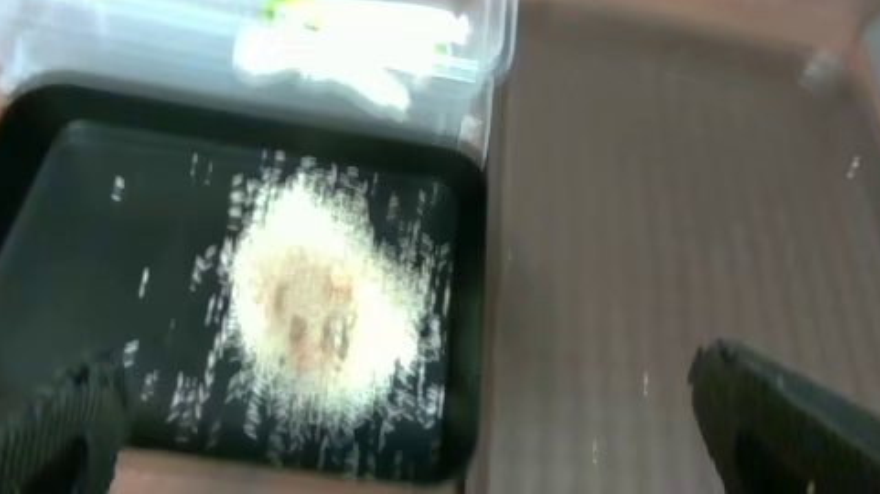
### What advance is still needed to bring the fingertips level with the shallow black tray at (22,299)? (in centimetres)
approx. 17.6 cm

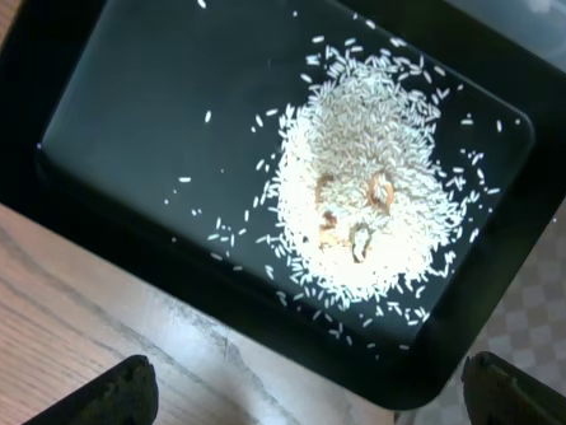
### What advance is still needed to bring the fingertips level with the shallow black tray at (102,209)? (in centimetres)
approx. 15.1 cm

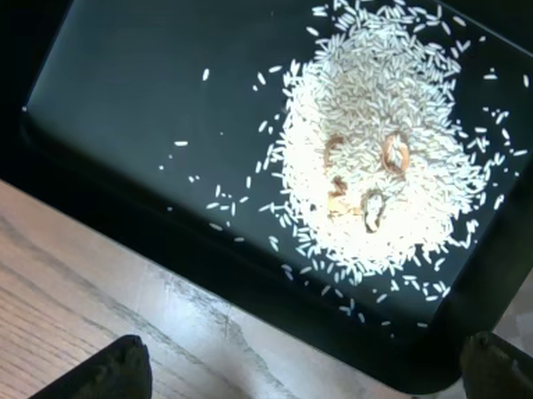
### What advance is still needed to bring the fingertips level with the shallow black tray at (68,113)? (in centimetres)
approx. 16.6 cm

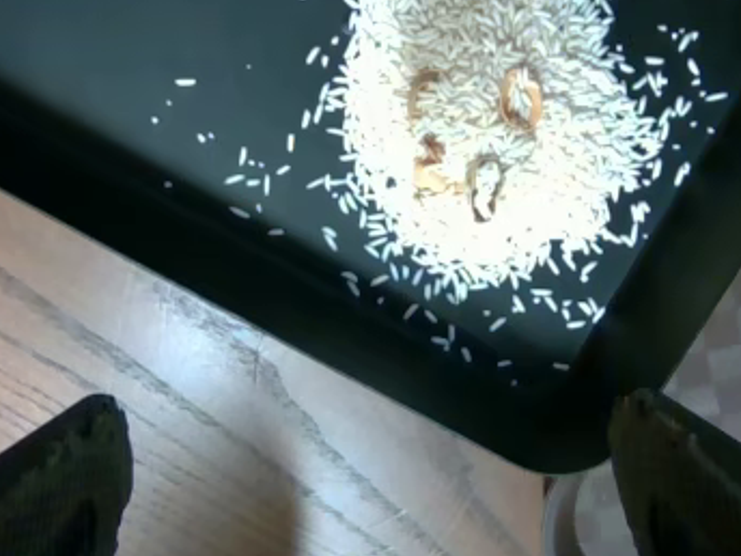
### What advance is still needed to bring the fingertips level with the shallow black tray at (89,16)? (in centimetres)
approx. 16.7 cm

